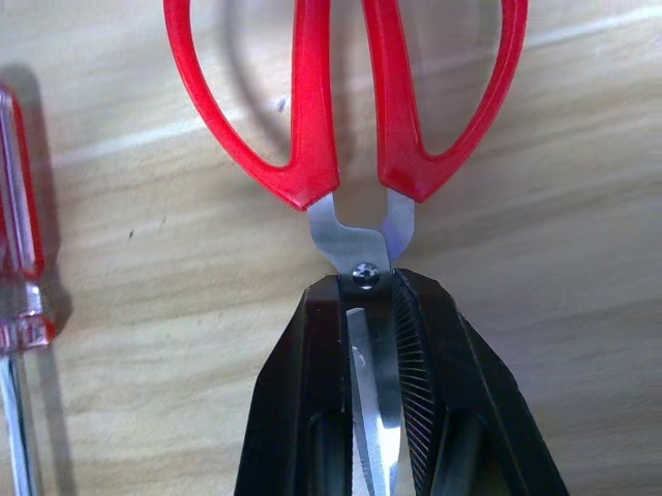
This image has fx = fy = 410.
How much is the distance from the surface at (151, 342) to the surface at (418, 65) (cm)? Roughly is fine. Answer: 11 centimetres
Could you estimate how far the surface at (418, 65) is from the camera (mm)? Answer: 111 millimetres
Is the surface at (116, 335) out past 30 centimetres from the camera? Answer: No
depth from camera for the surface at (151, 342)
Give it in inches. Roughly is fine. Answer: 5 inches
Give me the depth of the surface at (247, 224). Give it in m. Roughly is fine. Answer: 0.12 metres
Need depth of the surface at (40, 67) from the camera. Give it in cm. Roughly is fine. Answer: 13 centimetres
